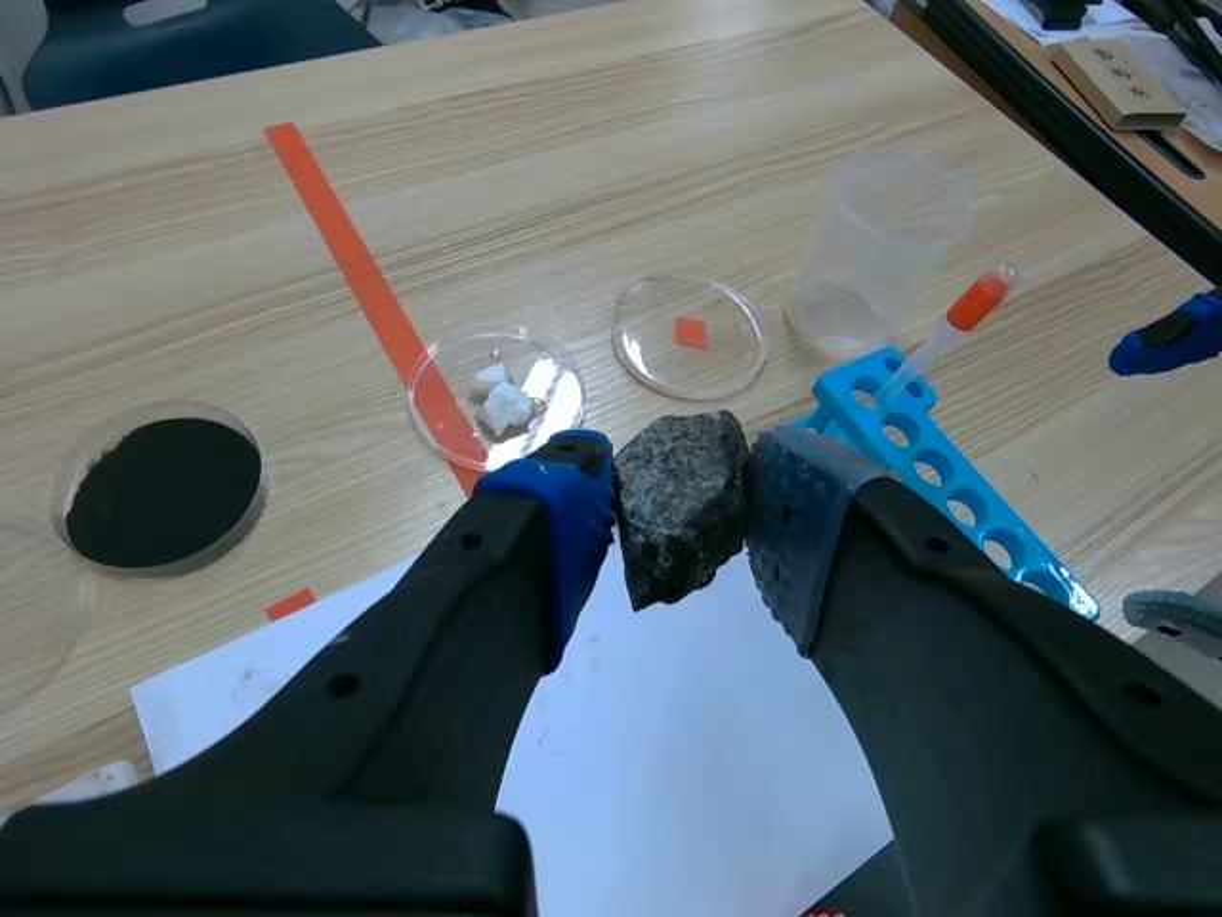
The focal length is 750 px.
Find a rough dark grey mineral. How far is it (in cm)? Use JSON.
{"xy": [680, 488], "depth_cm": 14.1}
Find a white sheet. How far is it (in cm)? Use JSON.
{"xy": [711, 736], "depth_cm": 32.3}
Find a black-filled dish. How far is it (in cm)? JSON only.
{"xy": [163, 491], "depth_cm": 34.2}
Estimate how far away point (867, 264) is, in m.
0.390
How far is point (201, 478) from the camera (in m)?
0.348
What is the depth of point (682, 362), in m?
0.432
